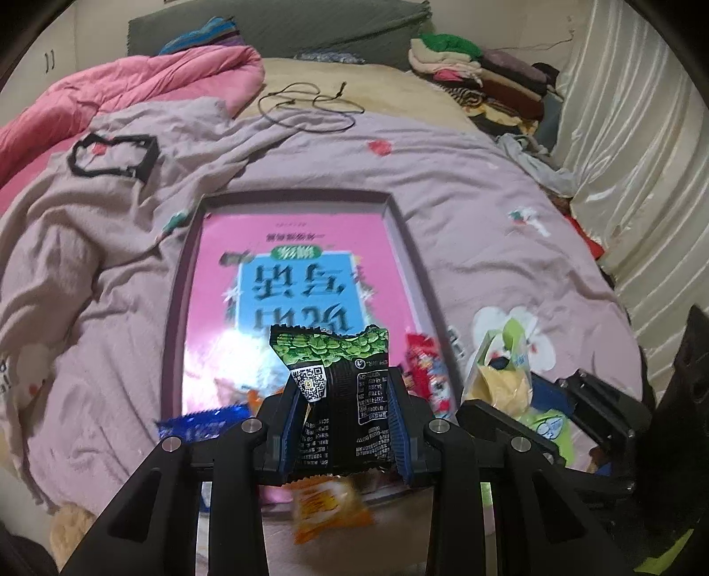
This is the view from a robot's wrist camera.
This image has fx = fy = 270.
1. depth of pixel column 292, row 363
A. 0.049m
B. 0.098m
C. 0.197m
B
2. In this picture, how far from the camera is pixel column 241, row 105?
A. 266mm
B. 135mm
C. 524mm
C
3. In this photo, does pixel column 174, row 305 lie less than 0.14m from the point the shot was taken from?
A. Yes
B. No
B
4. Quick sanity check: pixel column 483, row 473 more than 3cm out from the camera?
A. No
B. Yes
B
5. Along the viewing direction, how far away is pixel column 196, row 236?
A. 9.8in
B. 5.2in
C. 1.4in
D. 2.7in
A
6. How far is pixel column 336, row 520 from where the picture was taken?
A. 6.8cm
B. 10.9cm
B
